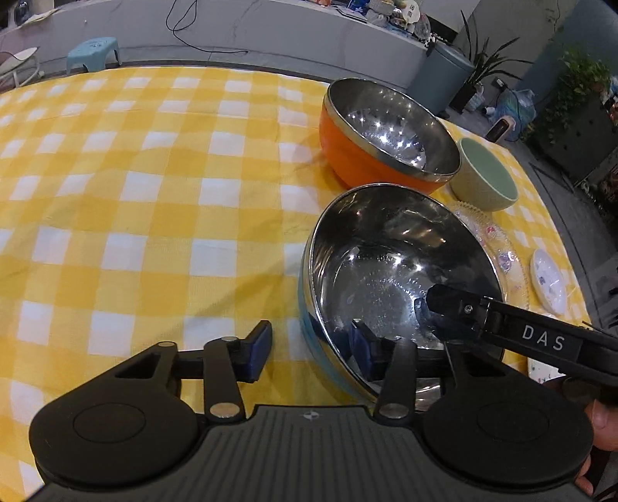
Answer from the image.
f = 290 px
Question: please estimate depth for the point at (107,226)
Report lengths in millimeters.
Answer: 167mm

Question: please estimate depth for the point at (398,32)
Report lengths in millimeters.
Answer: 1173mm

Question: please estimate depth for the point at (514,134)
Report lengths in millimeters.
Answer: 1670mm

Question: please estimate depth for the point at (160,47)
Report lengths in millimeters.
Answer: 1004mm

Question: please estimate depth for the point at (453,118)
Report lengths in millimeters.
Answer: 1481mm

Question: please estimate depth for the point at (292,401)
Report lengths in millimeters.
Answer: 155mm

